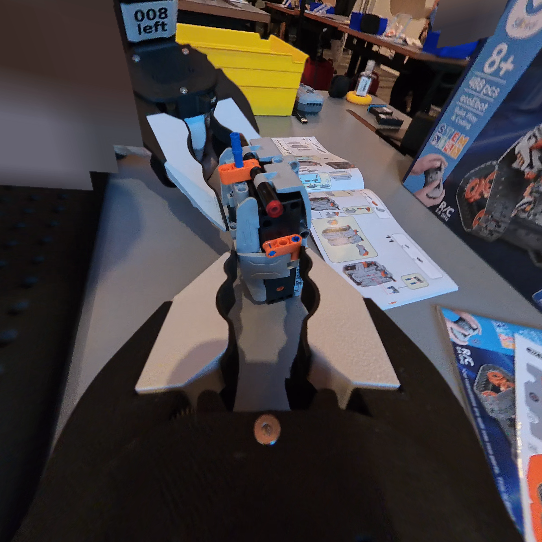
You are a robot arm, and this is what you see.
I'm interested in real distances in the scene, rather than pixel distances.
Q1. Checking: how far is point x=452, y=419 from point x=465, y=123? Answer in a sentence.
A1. They're about 348 millimetres apart.

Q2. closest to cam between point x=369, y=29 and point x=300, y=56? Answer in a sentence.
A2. The nearer one is point x=300, y=56.

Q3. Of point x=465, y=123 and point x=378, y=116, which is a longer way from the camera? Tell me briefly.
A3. Point x=378, y=116, by depth.

